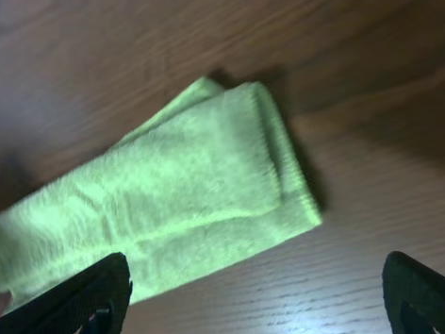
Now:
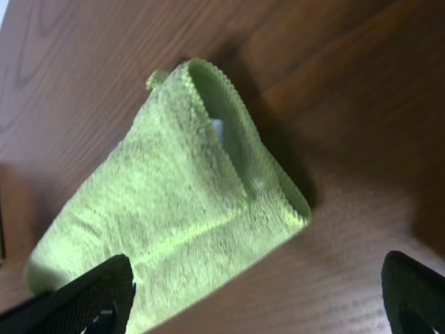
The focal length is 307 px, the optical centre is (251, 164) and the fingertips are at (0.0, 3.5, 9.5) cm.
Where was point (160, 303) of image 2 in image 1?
[167, 276]
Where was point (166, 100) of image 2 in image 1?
[230, 111]
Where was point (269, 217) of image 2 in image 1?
[296, 216]
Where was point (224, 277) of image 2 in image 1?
[240, 258]
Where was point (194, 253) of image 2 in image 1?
[213, 236]
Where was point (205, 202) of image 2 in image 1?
[236, 196]
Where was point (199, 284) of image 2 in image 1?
[214, 262]
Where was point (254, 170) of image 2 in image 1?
[284, 178]
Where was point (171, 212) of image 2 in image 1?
[195, 199]
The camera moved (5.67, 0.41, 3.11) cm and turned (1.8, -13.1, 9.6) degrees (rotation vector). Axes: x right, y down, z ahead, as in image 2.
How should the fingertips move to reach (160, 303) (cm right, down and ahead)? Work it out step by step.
In image 1: (167, 276)
Lens distortion: small
Corrected for the turn = (167, 276) rotated by (-1.8, 13.1, -9.6) degrees = (258, 290)
Shift in x = 258 - 160 = 98 px
Pixels from centre = 258 - 251 = 7 px
Depth = (focal length * move right - pixels from centre * move ahead) / shift = (307 * 5.67 - 7 * 3.11) / 98 = (1740.69 - 21.77) / 98 = 1718.92 / 98 = 17.5 cm
Right of the camera = (x - centre x) * depth / focal length = (160 - 251) * 17.5 / 307 = -5.2 cm
Down from the camera = (y - centre y) * depth / focal length = (303 - 164) * 17.5 / 307 = 7.9 cm
From the fingertips = (right, down, depth) - fingertips = (-5.2, 7.9, 17.5) - (0.0, 3.5, 9.5) = (-5.2, 4.4, 8.0) cm
Is that point where the fingertips would close? no
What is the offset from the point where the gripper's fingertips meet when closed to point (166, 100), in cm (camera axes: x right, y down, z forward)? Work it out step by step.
In image 1: (230, 111)
Lens distortion: small
Corrected for the turn = (230, 111) rotated by (-1.8, 13.1, -9.6) degrees = (292, 119)
Shift in x = 292 - 166 = 126 px
Pixels from centre = 292 - 251 = 41 px
Depth = (focal length * move right - pixels from centre * move ahead) / shift = (307 * 5.67 - 41 * 3.11) / 126 = (1740.69 - 127.51) / 126 = 1613.18 / 126 = 12.8 cm
Right of the camera = (x - centre x) * depth / focal length = (166 - 251) * 12.8 / 307 = -3.5 cm
Down from the camera = (y - centre y) * depth / focal length = (100 - 164) * 12.8 / 307 = -2.7 cm
From the fingertips = (right, down, depth) - fingertips = (-3.5, -2.7, 12.8) - (0.0, 3.5, 9.5) = (-3.5, -6.2, 3.3) cm
Is that point where the fingertips would close? no
